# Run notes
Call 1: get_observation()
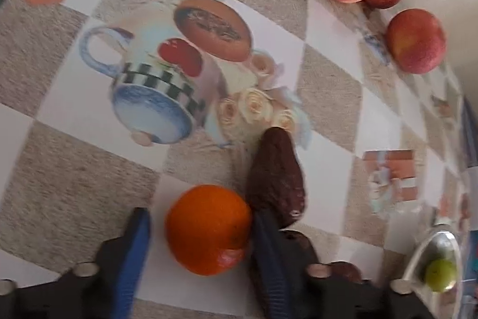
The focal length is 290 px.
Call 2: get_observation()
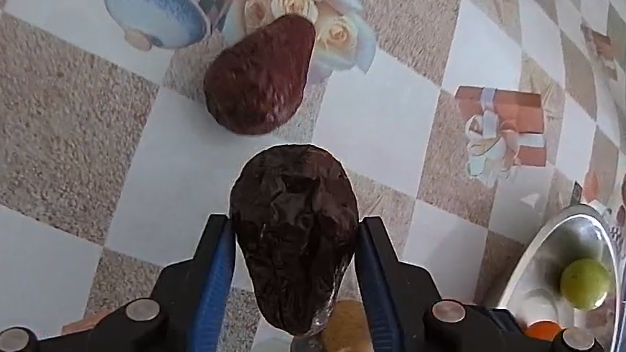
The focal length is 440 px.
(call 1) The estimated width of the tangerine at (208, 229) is 0.04 m.
